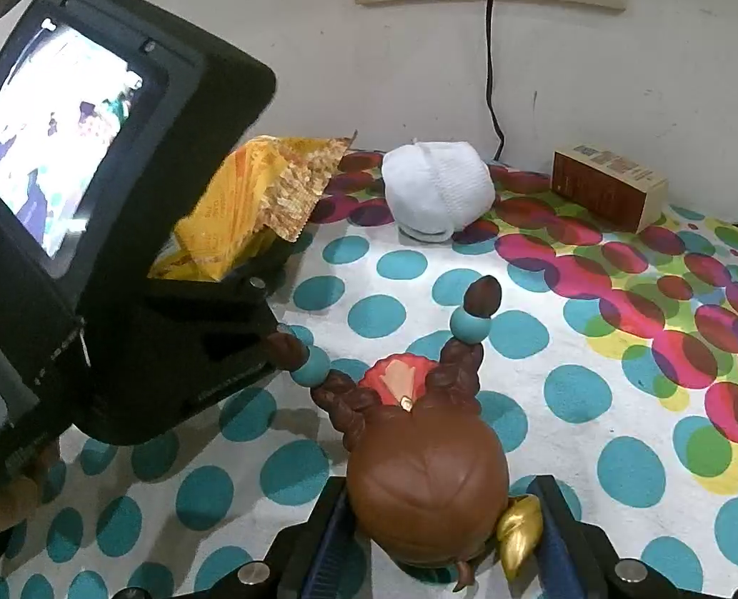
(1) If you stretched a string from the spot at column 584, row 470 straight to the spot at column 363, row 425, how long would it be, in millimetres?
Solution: 70
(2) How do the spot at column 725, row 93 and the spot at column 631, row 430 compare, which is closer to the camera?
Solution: spot at column 631, row 430
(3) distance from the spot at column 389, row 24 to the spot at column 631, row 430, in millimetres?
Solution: 278
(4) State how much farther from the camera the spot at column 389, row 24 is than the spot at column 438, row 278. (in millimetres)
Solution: 60
